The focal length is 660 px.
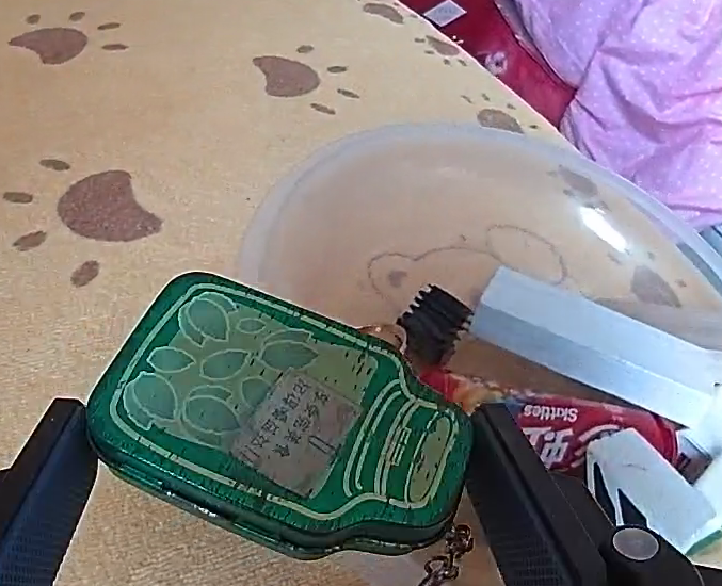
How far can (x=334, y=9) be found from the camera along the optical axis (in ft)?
1.382

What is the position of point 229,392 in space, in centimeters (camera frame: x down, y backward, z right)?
(1.7, -11.1, -2.2)

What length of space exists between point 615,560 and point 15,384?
17.4 cm

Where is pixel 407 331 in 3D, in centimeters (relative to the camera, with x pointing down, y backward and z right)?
(1.3, -21.7, 1.6)

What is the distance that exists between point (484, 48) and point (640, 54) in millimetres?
410

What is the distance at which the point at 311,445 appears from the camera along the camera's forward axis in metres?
0.108

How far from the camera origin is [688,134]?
1.008 metres

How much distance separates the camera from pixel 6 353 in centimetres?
18.7

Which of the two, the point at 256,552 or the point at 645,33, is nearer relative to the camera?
the point at 256,552

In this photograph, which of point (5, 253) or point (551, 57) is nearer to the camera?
point (5, 253)

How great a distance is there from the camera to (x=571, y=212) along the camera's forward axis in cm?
30.8

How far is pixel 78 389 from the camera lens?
0.187 meters

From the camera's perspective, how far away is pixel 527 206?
1.009 feet

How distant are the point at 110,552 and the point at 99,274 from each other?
10.2 cm

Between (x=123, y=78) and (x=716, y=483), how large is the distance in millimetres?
310

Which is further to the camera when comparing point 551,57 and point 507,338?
point 551,57

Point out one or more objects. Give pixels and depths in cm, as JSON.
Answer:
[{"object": "green bottle-shaped tin", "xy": [276, 417], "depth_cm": 11.0}]

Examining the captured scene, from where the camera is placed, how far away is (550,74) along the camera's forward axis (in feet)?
4.105
